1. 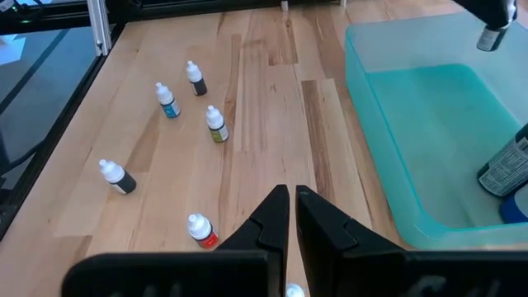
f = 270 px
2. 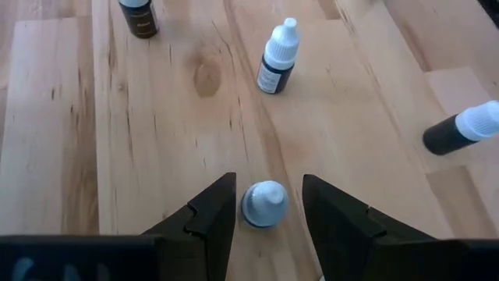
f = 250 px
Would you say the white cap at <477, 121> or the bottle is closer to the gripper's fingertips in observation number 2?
the bottle
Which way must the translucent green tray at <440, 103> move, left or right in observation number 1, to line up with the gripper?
left
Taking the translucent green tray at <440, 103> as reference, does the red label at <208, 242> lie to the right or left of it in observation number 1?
left
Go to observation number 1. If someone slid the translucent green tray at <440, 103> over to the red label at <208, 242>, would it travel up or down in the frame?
down
